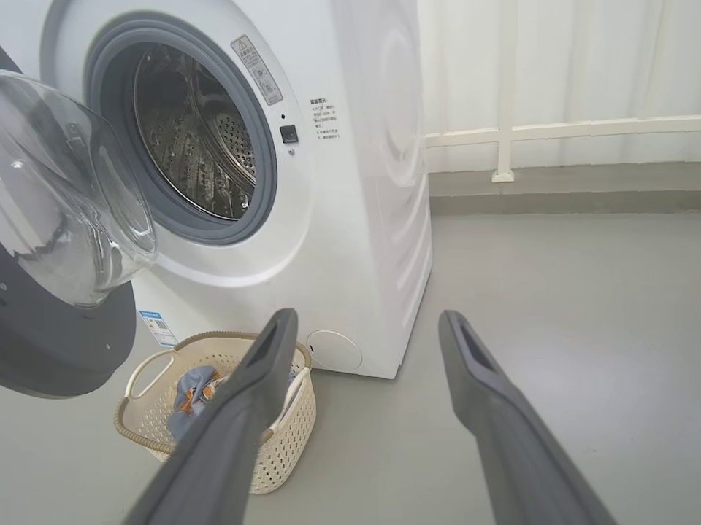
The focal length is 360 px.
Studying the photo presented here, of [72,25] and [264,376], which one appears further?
[72,25]

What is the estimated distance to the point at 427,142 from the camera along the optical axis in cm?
132.5

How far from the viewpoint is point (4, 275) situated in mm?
300

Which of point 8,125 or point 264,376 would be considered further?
point 8,125

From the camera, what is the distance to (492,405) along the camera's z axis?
0.244 feet

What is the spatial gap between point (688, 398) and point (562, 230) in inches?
23.80

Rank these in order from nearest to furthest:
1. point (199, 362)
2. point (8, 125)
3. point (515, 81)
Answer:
point (8, 125) < point (199, 362) < point (515, 81)

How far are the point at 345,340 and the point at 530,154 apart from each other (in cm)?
110.1

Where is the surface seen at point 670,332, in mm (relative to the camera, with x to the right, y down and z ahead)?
(607, 132, 644)

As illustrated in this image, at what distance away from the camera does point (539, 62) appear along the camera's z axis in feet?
3.676

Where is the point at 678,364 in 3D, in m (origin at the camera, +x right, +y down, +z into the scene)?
(0.568, 0.175, 0.581)

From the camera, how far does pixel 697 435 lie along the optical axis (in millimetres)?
474

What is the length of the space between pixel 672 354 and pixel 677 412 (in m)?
0.134

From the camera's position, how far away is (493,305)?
80.9cm

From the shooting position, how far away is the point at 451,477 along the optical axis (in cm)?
49.1

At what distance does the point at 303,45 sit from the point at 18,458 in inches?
35.74

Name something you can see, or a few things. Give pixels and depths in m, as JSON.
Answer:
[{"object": "white railing", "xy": [621, 124], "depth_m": 1.079}]

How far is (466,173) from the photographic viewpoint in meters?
1.373
